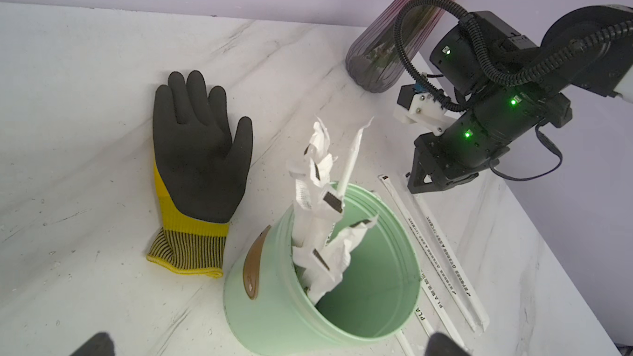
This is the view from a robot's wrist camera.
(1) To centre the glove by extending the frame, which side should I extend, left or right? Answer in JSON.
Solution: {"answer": "left"}
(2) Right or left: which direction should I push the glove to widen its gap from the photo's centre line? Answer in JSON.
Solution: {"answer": "left"}
